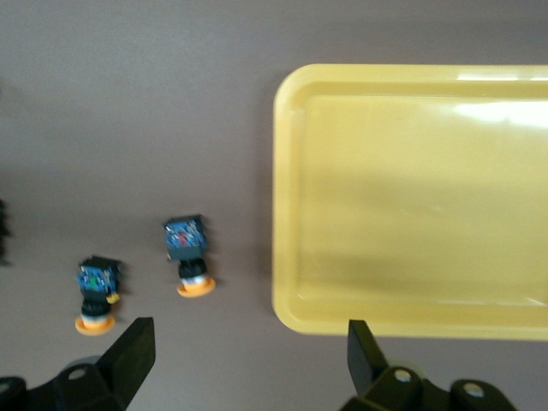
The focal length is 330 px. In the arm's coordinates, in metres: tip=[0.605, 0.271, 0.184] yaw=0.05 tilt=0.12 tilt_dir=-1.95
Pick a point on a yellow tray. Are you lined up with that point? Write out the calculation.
Yellow tray: at (411, 197)
Spot straight below the gripper: (271, 231)
Gap right in the picture ≈ 0.141 m
Gap up in the picture ≈ 0.027 m
Picture right, in the arm's axes = (cos(yaw), sin(yaw)) = (cos(0.05), sin(0.05)) = (0.999, 0.050)
Picture up, in the arm's axes = (-sin(yaw), cos(yaw)) = (-0.050, 0.999)
Move = gap right × picture right + gap up × picture up = 0.141 × (0.999, 0.050) + 0.027 × (-0.050, 0.999) = (0.140, 0.034) m
Goal = tip + move = (0.605, 0.271) + (0.140, 0.034) = (0.745, 0.305) m
Distance to move = √(0.140² + 0.034²) = 0.144 m
Lined up (within 0.02 m)? 0.144 ≥ 0.02, so no
